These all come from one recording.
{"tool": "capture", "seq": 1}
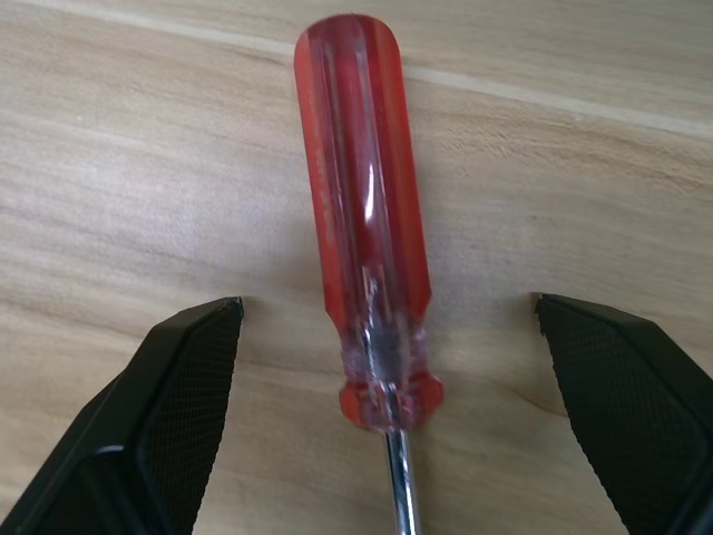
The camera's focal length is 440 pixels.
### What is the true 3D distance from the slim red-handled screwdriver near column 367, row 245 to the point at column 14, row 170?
9.3 cm

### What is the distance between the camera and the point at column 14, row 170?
11.0 cm

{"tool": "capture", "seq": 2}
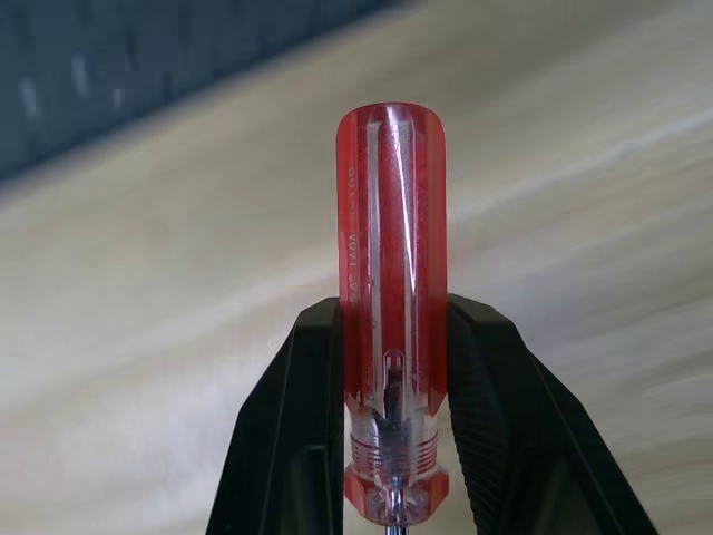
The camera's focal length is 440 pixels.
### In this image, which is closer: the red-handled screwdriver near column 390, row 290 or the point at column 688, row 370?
The red-handled screwdriver near column 390, row 290

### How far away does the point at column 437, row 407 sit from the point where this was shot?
9.2 cm

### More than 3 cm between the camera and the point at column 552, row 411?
Yes

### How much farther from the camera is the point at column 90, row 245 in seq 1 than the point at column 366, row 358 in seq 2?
2.0 cm

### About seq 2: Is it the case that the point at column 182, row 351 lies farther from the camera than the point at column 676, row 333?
Yes

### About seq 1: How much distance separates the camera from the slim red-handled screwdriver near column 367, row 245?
9.1 cm

